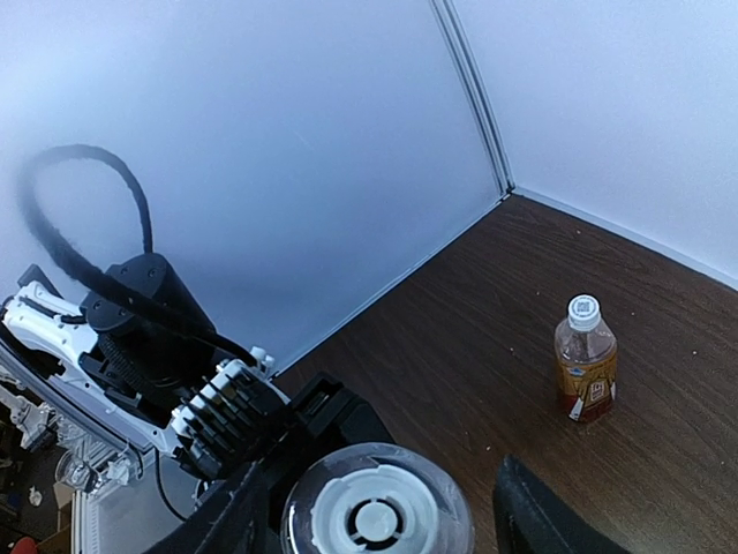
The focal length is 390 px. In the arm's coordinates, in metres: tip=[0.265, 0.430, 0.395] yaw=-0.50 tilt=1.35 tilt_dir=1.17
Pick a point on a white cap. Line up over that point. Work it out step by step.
White cap: at (585, 317)
Where the gripper would land: below the image
Error right in the image ≈ 0.119 m
Error up in the image ≈ 0.186 m
Image right, in the arm's axes = (cos(yaw), sin(yaw)) = (cos(-0.50), sin(-0.50)) = (0.878, -0.479)
Image up, in the arm's axes = (-sin(yaw), cos(yaw)) = (0.479, 0.878)
Move = error right * image right + error up * image up = 0.119 * (0.878, -0.479) + 0.186 * (0.479, 0.878) = (0.194, 0.106) m
Target = tip + move = (0.265, 0.430) + (0.194, 0.106) = (0.459, 0.536) m
Distance to move = sqrt(0.194^2 + 0.106^2) = 0.221 m
Lined up before the move (within 0.02 m)? 0.221 >= 0.02, so no
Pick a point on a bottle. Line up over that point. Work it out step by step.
Bottle: at (585, 341)
Where the gripper would land: below the image
Error right in the image ≈ 0.116 m
Error up in the image ≈ 0.182 m
Image right, in the arm's axes = (cos(yaw), sin(yaw)) = (cos(-0.50), sin(-0.50)) = (0.878, -0.479)
Image up, in the arm's axes = (-sin(yaw), cos(yaw)) = (0.479, 0.878)
Move = error right * image right + error up * image up = 0.116 * (0.878, -0.479) + 0.182 * (0.479, 0.878) = (0.189, 0.104) m
Target = tip + move = (0.265, 0.430) + (0.189, 0.104) = (0.454, 0.534) m
Distance to move = sqrt(0.189^2 + 0.104^2) = 0.216 m
Lined up before the move (within 0.02 m)? 0.216 >= 0.02, so no
